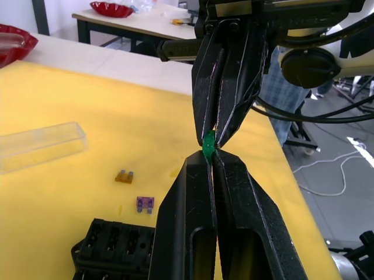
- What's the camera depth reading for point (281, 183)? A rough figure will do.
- About 318 millimetres.
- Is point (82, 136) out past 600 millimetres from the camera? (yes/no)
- no
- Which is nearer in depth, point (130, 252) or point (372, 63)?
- Closer: point (130, 252)
